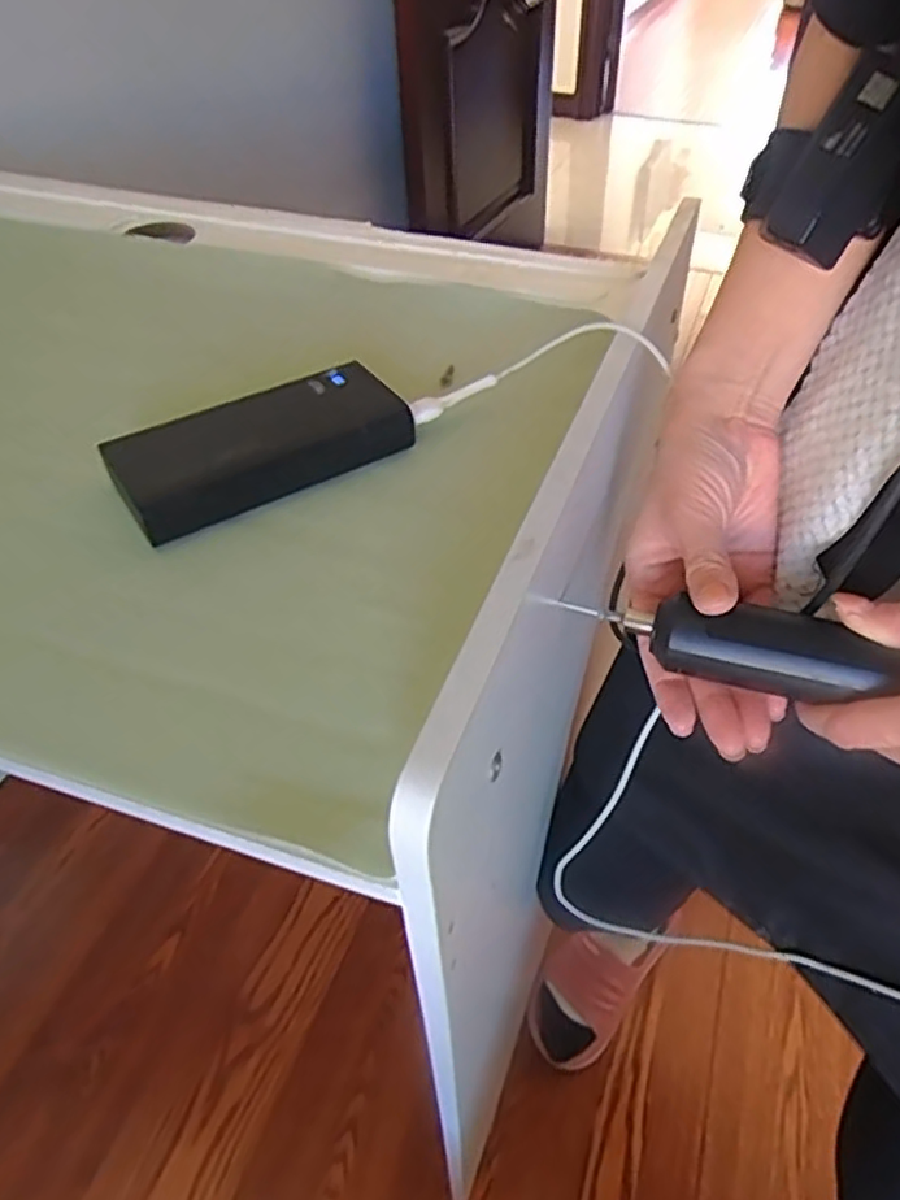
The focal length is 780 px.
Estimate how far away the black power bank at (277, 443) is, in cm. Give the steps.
Edge pixels: (120, 497), (407, 402)
Real size: about 15.3 cm
Size in pixels = sqrt((407 - 120)^2 + (497 - 402)^2) = 302 px
Distance = focal length * real size / size in pixels = 780 * 15.3 / 302 = 39.5 cm
